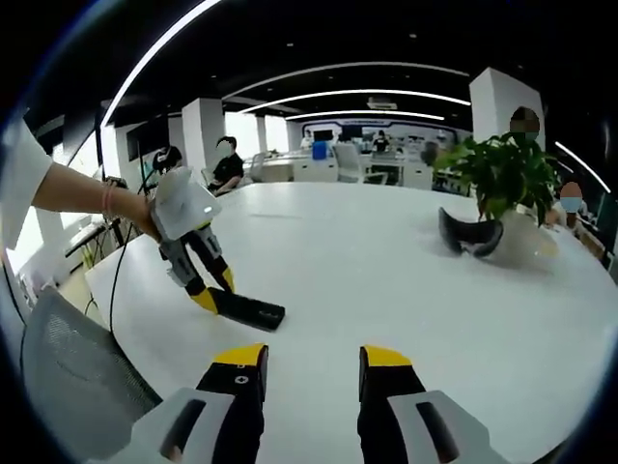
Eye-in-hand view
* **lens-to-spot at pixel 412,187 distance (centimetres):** 224
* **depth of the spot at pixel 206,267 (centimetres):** 28
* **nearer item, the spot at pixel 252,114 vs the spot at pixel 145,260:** spot at pixel 145,260
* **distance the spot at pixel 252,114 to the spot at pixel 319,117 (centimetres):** 179
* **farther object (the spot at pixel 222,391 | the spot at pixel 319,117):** spot at pixel 319,117
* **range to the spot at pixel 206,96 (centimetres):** 265
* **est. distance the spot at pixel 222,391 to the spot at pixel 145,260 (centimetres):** 57
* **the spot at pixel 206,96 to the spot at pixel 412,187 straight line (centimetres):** 384
